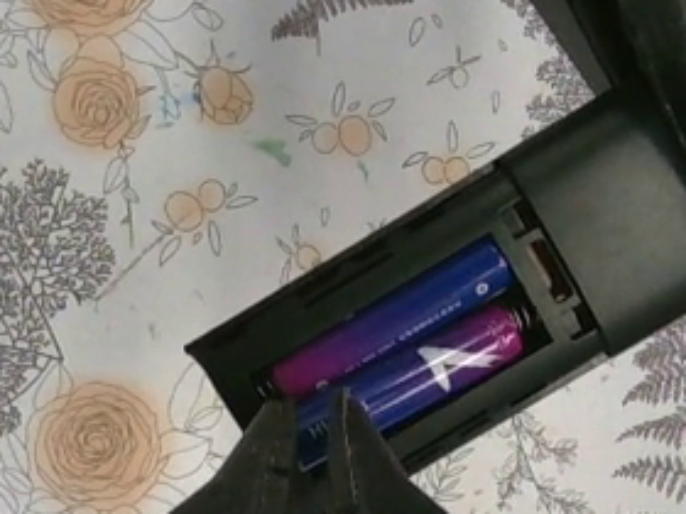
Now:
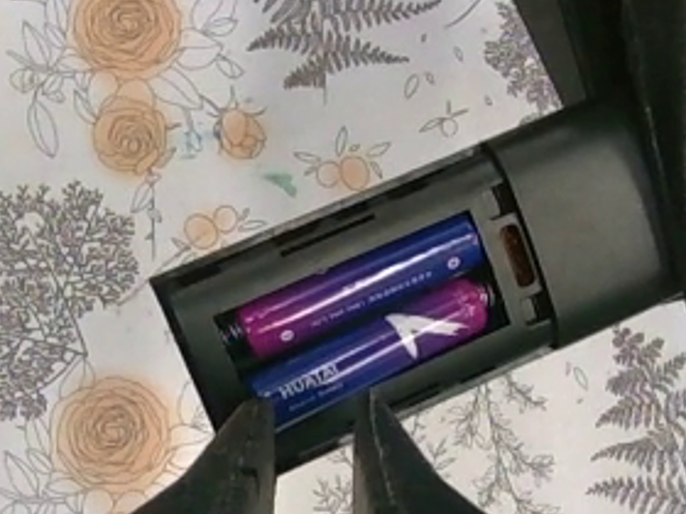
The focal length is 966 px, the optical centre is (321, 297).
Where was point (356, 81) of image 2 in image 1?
[353, 28]
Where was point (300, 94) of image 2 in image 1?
[289, 45]
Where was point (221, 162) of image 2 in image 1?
[203, 130]
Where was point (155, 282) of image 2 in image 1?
moved
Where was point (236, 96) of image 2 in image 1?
[217, 51]
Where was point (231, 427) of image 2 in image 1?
on the gripper
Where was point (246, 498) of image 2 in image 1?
on the gripper
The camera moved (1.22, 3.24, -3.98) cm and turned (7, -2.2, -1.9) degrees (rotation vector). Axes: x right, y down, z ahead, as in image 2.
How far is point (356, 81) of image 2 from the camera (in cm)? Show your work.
In image 1: (353, 28)
Lens distortion: small
Without the rotation = (353, 28) rotated by (-7, 2.2, 1.9) degrees = (396, 153)
Disparity in y = 153 - 81 = 72 px
Pixels from centre = 153 - 297 = -144 px
Depth = (focal length · move down - pixels from centre · move ahead) / disparity = (966 · 3.24 - (-144) · (-3.98)) / 72 = (3129.84 - 573.12) / 72 = 2556.72 / 72 = 35.5 cm
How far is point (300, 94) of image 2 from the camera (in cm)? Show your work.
In image 1: (289, 45)
Lens distortion: small
Without the rotation = (289, 45) rotated by (-7, 2.2, 1.9) degrees = (333, 168)
Disparity in y = 168 - 94 = 74 px
Pixels from centre = 168 - 297 = -129 px
Depth = (focal length · move down - pixels from centre · move ahead) / disparity = (966 · 3.24 - (-129) · (-3.98)) / 74 = (3129.84 - 513.42) / 74 = 2616.42 / 74 = 35.4 cm
